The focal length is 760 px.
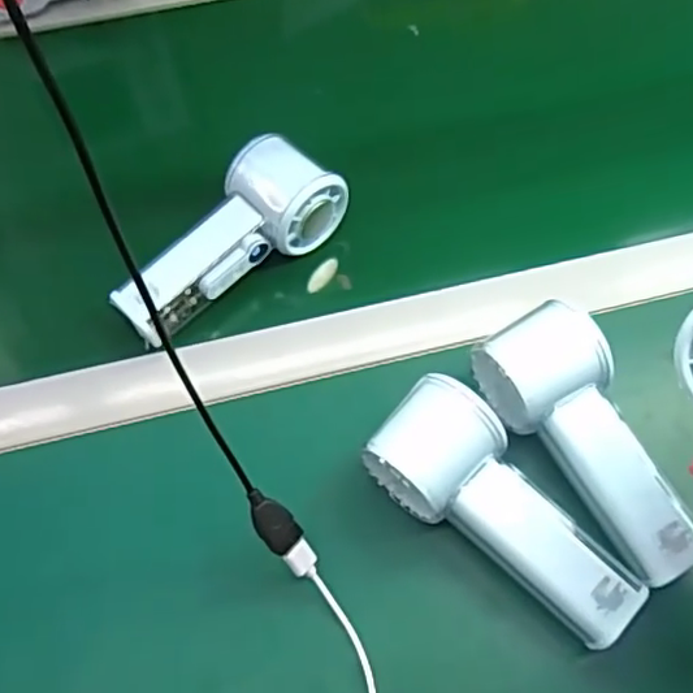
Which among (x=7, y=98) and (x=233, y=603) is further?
(x=7, y=98)

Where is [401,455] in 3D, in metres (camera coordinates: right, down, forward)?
(0.027, 0.055, 0.381)

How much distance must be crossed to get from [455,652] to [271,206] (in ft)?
0.882

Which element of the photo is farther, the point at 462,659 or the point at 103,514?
the point at 103,514

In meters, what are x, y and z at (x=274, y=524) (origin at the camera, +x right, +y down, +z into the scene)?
(-0.035, 0.088, 0.376)

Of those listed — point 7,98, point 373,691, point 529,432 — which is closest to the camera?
point 373,691

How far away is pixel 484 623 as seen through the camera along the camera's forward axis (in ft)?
1.270

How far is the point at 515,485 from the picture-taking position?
0.390 m

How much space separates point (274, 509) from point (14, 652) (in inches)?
6.30

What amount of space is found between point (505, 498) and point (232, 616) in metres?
0.153

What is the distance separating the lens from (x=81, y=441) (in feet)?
1.411

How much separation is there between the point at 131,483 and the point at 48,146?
41.5 centimetres

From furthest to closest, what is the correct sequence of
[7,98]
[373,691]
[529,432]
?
[7,98], [529,432], [373,691]

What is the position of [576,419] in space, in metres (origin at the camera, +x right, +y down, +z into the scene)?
(0.122, 0.039, 0.404)

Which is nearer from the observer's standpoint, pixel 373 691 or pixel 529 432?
pixel 373 691

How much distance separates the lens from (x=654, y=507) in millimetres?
388

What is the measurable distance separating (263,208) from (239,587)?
0.220 metres

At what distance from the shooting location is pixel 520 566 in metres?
0.381

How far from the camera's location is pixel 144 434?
428 millimetres

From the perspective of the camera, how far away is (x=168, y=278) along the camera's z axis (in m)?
0.460

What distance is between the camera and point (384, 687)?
0.370 meters

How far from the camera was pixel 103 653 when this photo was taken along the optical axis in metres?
0.395

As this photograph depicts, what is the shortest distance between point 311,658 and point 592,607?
14.0 centimetres
